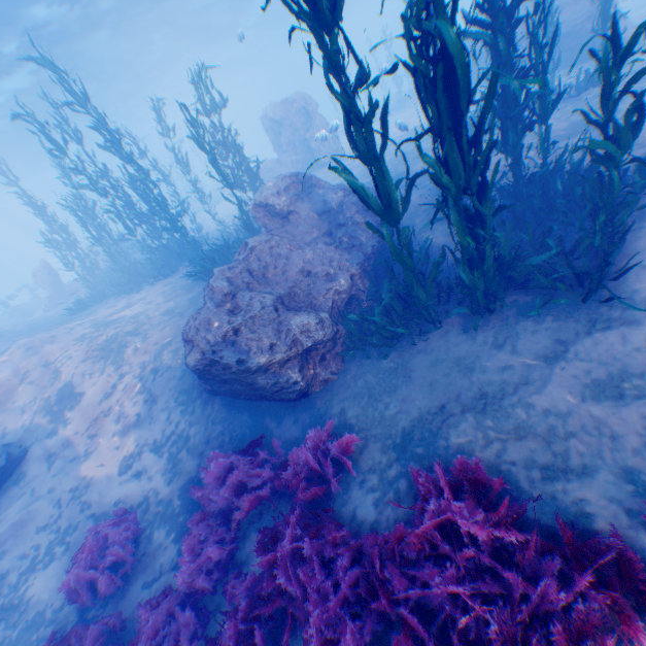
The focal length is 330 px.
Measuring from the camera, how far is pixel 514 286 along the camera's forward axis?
5.86 meters

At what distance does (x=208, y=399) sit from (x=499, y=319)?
6.34m

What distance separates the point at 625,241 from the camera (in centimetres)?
514

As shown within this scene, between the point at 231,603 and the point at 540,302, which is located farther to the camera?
the point at 540,302

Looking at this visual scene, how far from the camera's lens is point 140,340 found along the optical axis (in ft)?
31.8

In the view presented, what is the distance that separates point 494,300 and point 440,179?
88.0 inches

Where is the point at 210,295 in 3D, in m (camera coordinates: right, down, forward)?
(-2.39, -0.59, 6.99)

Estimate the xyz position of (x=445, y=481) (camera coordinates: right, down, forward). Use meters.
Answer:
(1.33, 1.73, 3.58)

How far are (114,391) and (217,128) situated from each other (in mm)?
9781

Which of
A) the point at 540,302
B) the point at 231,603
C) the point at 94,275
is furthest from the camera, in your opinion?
the point at 94,275

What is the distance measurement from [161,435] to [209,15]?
3438 centimetres

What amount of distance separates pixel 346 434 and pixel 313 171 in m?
20.1

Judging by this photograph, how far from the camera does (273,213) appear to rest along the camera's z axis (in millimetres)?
9211

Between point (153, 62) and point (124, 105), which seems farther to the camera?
point (124, 105)

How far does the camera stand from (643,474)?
10.6 ft

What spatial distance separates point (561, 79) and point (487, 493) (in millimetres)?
15584

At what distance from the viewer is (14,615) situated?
5939 millimetres

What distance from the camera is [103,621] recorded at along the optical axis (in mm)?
5204

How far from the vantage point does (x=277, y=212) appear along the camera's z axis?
909cm

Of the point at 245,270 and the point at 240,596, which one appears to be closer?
the point at 240,596

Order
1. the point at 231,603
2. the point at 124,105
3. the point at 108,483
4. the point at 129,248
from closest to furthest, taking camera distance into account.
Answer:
the point at 231,603 < the point at 108,483 < the point at 129,248 < the point at 124,105

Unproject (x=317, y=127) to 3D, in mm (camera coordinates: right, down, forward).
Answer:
(-327, -11805, 19947)

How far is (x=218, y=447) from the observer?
6.91 meters
